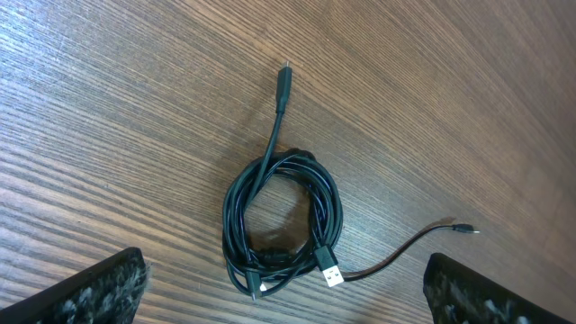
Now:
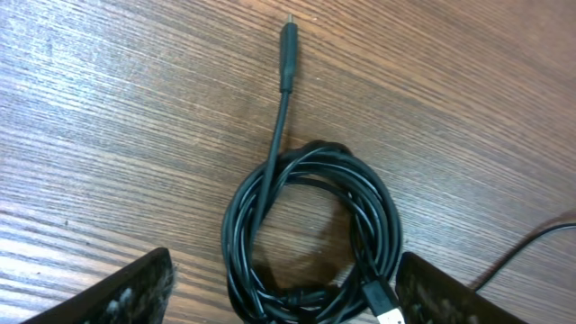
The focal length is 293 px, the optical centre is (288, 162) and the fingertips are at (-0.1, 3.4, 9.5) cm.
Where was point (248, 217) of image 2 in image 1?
[244, 196]
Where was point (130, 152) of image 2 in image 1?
[163, 138]
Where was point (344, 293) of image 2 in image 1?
[301, 256]
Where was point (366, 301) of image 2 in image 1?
[316, 260]
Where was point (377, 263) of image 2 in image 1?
[324, 236]
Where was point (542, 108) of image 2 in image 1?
[435, 147]
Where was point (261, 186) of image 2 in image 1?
[257, 175]
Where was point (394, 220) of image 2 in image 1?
[338, 209]
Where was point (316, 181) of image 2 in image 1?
[292, 176]
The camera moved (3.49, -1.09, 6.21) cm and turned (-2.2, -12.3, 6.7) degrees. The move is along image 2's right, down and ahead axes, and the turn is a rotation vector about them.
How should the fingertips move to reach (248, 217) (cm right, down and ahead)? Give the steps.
Same point in image 1: (244, 196)
Lens distortion: small
With the camera's turn undone = (244, 196) rotated by (2.2, 12.3, -6.7) degrees = (311, 186)
Disparity in x = 311 - 248 = 63 px
Pixels from centre = 311 - 288 = 23 px
Depth = (focal length * move right - pixels from centre * move ahead) / disparity = (293 * 3.49 - 23 * 6.21) / 63 = (1022.57 - 142.83) / 63 = 879.74 / 63 = 14.0 cm
Right of the camera = (x - centre x) * depth / focal length = (248 - 288) * 14.0 / 293 = -1.9 cm
Down from the camera = (y - centre y) * depth / focal length = (217 - 162) * 14.0 / 293 = 2.6 cm
Offset = (right, down, depth) - fingertips = (-1.9, 2.6, 14.0) - (-0.1, 3.4, 9.5) = (-1.8, -0.8, 4.5) cm
If I closed now, would that point be between the fingertips? no
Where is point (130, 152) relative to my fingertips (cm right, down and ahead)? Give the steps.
Same point in image 1: (163, 138)
Lens distortion: small
With the camera's turn undone = (163, 138) rotated by (2.2, 12.3, -6.7) degrees = (229, 139)
Disparity in x = 229 - 130 = 99 px
Pixels from centre = 229 - 288 = -59 px
Depth = (focal length * move right - pixels from centre * move ahead) / disparity = (293 * 3.49 - (-59) * 6.21) / 99 = (1022.57 - (-366.39)) / 99 = 1388.96 / 99 = 14.0 cm
Right of the camera = (x - centre x) * depth / focal length = (130 - 288) * 14.0 / 293 = -7.5 cm
Down from the camera = (y - centre y) * depth / focal length = (152 - 162) * 14.0 / 293 = -0.5 cm
Offset = (right, down, depth) - fingertips = (-7.5, -0.5, 14.0) - (-0.1, 3.4, 9.5) = (-7.4, -3.9, 4.5) cm
If I closed now, would that point be between the fingertips? no
